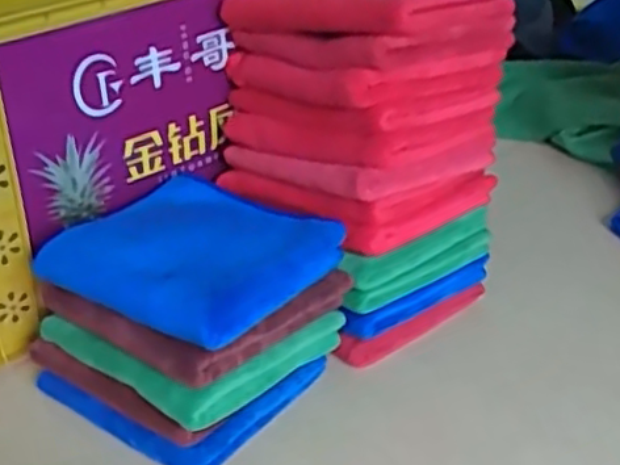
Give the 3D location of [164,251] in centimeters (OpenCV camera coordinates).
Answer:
(-10.5, 1.4, 58.5)

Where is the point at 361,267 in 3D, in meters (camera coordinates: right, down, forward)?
(0.040, 0.028, 0.657)

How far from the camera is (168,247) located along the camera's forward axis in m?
0.589

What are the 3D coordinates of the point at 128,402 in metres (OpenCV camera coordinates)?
(-0.132, 0.124, 0.579)

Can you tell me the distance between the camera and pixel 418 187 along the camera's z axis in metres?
0.675

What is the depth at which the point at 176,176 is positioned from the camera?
726 millimetres

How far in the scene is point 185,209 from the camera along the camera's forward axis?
2.160 feet

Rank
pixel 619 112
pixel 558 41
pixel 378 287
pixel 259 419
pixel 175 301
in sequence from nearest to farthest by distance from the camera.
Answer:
1. pixel 175 301
2. pixel 259 419
3. pixel 378 287
4. pixel 619 112
5. pixel 558 41

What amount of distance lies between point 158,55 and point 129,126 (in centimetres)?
6.6

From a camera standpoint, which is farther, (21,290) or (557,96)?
(557,96)

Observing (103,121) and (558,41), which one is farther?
(558,41)

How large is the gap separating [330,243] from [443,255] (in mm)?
142

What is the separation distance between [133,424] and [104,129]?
25.8cm

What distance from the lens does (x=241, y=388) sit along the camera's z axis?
56.4 centimetres

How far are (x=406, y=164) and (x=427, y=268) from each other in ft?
0.342

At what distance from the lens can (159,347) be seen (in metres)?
0.537

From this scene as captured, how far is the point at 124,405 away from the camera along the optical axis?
1.908 ft

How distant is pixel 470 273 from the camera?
75.6 centimetres

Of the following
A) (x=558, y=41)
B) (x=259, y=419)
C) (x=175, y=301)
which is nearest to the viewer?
(x=175, y=301)

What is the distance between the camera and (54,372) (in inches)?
24.62

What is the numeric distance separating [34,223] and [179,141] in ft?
0.488

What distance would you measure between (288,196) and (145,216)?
122 millimetres

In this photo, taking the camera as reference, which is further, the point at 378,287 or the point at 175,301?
the point at 378,287
